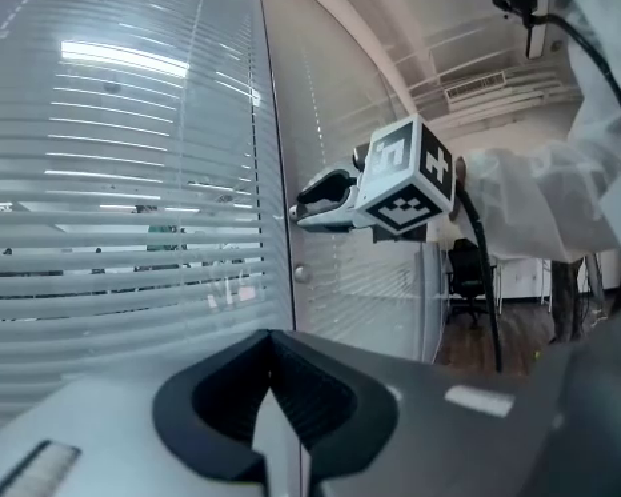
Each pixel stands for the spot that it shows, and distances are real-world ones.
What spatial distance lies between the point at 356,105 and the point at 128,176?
64.7 centimetres

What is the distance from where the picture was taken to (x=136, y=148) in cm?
13.6

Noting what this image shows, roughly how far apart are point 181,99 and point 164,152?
0.079m

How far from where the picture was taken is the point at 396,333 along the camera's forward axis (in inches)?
25.16

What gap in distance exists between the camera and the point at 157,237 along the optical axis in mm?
155

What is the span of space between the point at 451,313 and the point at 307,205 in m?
2.347

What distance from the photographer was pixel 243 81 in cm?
23.9

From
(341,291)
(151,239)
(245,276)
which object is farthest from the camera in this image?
(341,291)

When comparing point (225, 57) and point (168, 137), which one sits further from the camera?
point (225, 57)

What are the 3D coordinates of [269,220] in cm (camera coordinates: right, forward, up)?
(-5.4, 26.3, 3.8)

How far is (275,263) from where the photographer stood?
266mm

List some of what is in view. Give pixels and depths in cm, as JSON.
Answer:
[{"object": "small round knob", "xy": [303, 273], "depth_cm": 30.6}]

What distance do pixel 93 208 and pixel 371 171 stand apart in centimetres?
25.8

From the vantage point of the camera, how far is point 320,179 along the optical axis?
278 mm

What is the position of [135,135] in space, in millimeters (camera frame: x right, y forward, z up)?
(-168, 133, 112)

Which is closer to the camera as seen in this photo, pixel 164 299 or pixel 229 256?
pixel 164 299

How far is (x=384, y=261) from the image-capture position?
0.561m

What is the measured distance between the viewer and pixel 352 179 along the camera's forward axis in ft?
0.829
